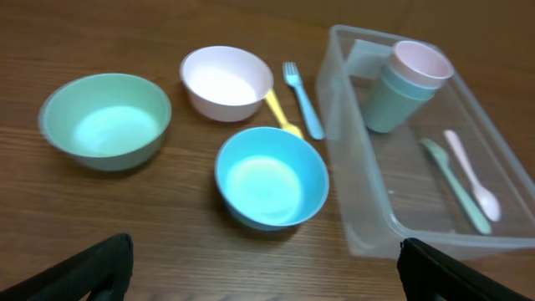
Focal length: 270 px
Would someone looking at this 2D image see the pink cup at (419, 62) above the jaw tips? Yes
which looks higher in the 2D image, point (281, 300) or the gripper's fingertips The gripper's fingertips
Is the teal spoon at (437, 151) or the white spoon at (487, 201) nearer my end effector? The white spoon
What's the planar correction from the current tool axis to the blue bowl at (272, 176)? Right: 5 mm, down: 99 mm
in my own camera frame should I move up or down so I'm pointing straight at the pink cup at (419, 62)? Up
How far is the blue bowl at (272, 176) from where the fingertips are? 233 mm
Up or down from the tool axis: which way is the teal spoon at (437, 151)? Down
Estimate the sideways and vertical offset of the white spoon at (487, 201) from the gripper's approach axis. Right: 251 mm, down: 114 mm
